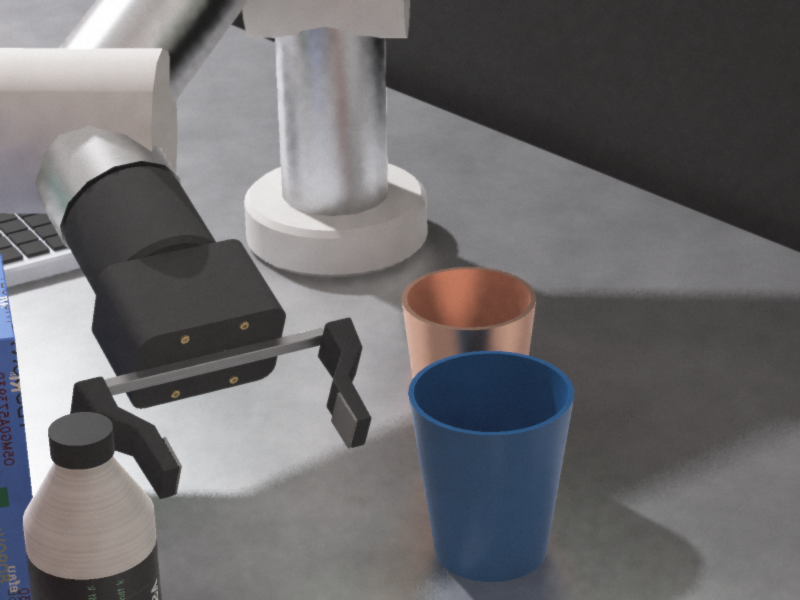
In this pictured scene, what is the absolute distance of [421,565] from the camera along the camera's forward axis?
3.985 feet

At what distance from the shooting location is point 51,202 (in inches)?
48.83

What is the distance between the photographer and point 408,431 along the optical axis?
1.337 metres

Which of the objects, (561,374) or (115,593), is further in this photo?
(561,374)

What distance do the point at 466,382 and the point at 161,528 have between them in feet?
0.623

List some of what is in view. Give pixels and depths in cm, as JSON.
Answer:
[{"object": "bottle", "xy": [90, 520], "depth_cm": 104.1}]

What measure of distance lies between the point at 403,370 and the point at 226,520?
19.2 centimetres

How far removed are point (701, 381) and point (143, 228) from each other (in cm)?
38.2

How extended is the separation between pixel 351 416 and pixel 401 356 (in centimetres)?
26.1

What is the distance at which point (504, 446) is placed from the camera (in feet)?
3.761

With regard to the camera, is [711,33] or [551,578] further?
[711,33]

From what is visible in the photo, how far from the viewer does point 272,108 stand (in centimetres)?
176.6

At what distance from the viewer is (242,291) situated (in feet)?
3.880

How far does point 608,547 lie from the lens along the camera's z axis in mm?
1227

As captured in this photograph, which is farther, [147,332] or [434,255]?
[434,255]

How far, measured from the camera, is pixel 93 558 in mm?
1043

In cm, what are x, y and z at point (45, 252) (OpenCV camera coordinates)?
(-23.9, -3.2, 151.9)

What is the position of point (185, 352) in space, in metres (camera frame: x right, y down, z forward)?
(-0.111, 0.027, 1.169)
